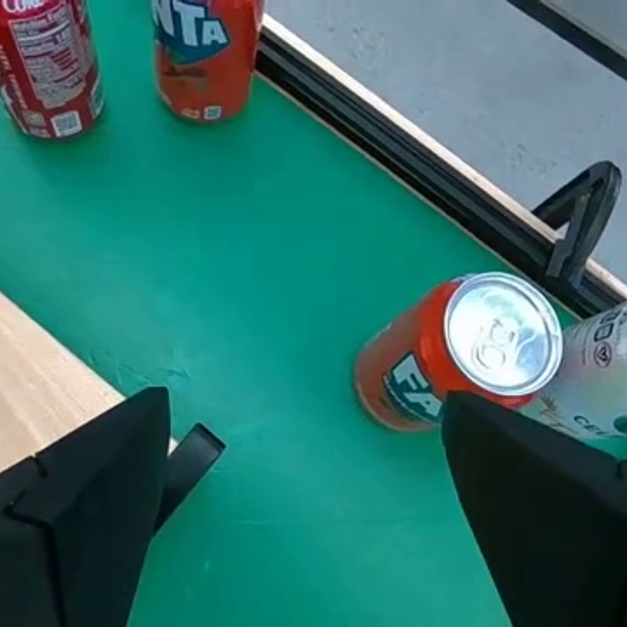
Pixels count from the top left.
**Question:** which way does the orange soda can @ 206,28 need to move to get to the red can @ 32,33? left or right? Answer in JSON.
**Answer:** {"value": "left"}

**Question:** Would the fingertips undershoot the orange soda can @ 206,28 if the gripper advanced 0.5 m? Answer in JSON.
**Answer:** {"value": false}

